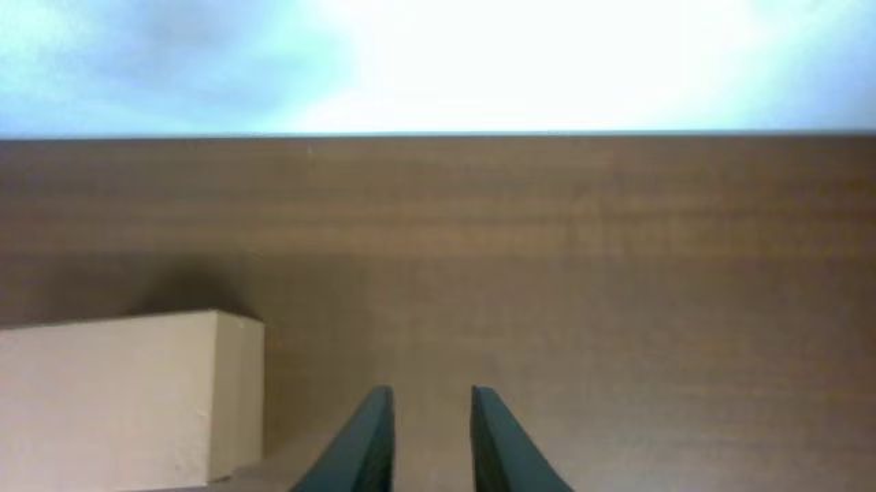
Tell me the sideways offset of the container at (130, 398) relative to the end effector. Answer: That's 9.5 inches left.
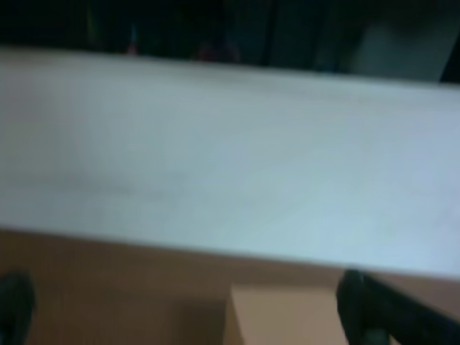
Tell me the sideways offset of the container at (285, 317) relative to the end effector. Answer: That's 4.5 inches right.
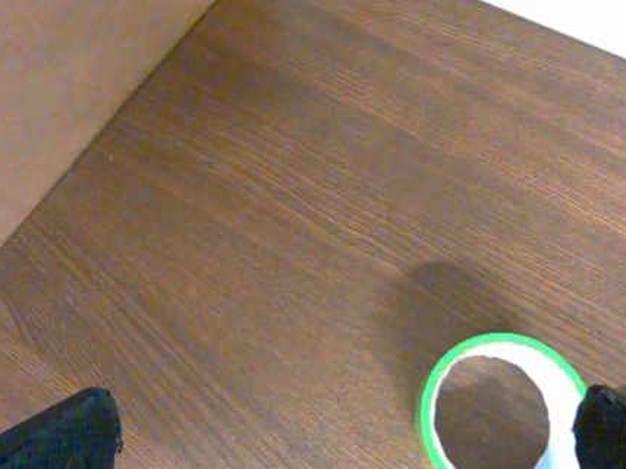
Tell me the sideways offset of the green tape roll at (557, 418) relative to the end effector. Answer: That's 4.9 inches right.
